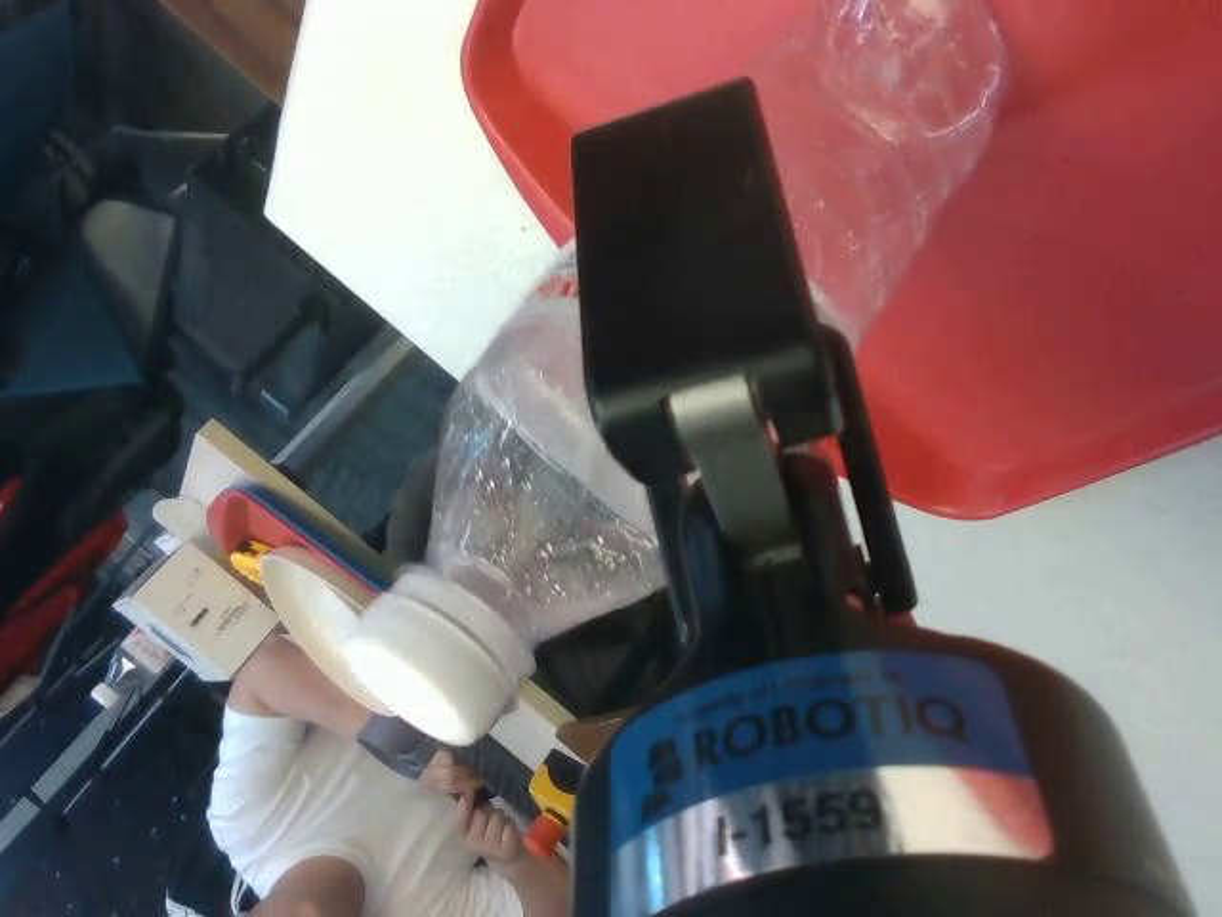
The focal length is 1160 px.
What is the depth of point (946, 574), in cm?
50.9
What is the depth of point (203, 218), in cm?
140.8
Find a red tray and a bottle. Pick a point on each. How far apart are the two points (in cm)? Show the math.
Red tray: at (1041, 358), depth ≈ 38.0 cm
Bottle: at (541, 535), depth ≈ 22.8 cm
Difference across the image ≈ 16.2 cm
Depth difference = 38.0 − 22.8 = 15.2 cm
Total distance = √(difference across the image² + depth difference²) = √(16.2² + 15.2²) = 22.2 cm
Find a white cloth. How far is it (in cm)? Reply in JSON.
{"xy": [298, 793], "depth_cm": 175.8}
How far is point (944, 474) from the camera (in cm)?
44.3
